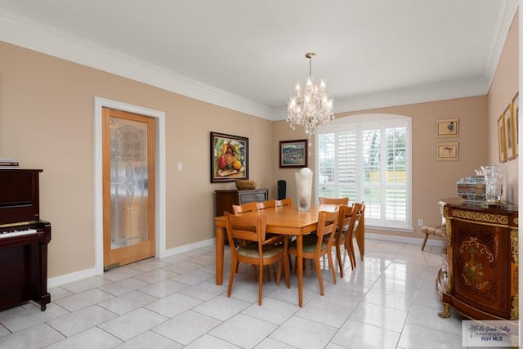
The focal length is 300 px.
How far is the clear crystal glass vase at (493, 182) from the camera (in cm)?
232.0
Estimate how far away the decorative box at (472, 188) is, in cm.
248.4
